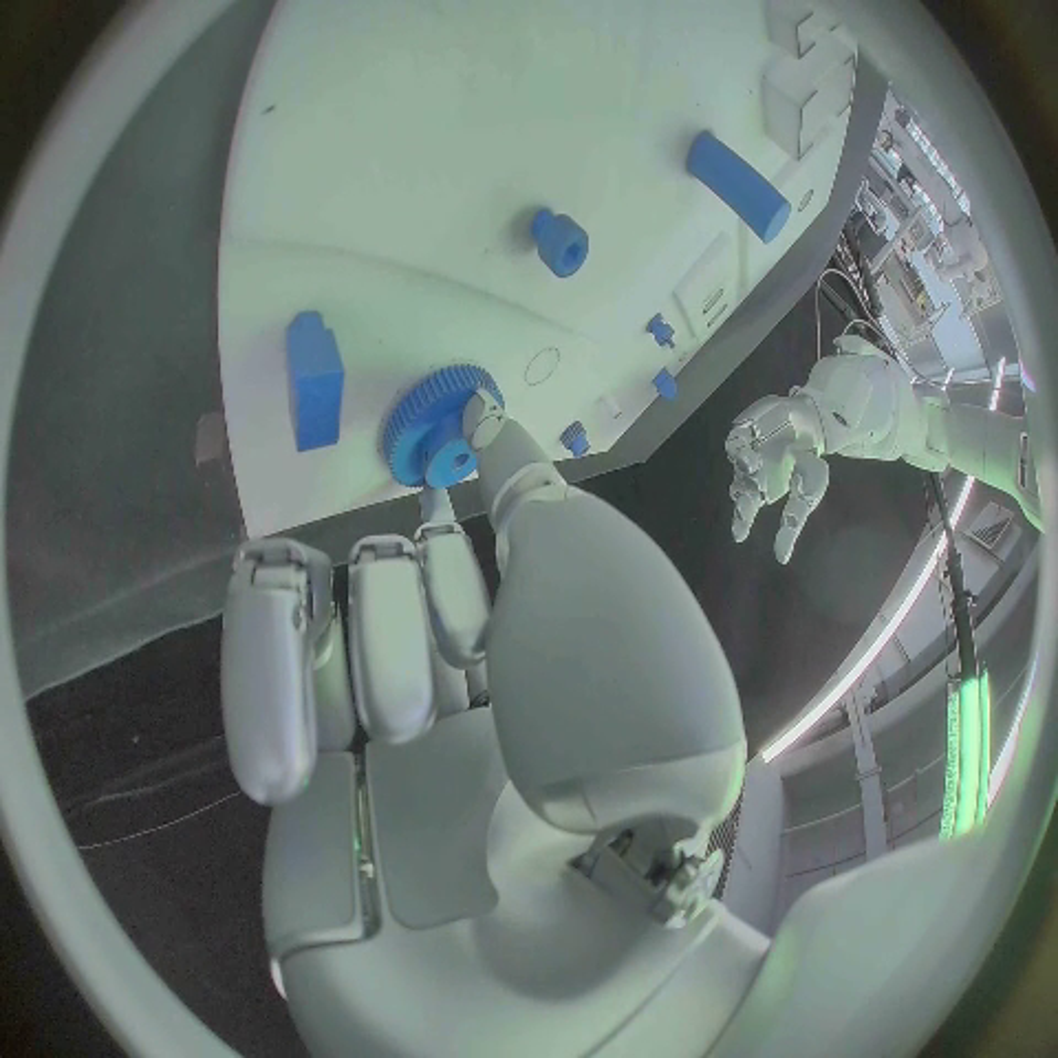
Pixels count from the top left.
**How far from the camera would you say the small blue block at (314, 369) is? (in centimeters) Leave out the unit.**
5.5

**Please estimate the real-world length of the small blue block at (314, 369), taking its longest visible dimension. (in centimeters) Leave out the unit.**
3.1

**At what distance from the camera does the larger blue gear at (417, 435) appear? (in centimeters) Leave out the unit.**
11.9

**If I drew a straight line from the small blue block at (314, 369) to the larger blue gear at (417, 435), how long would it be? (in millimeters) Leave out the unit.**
64

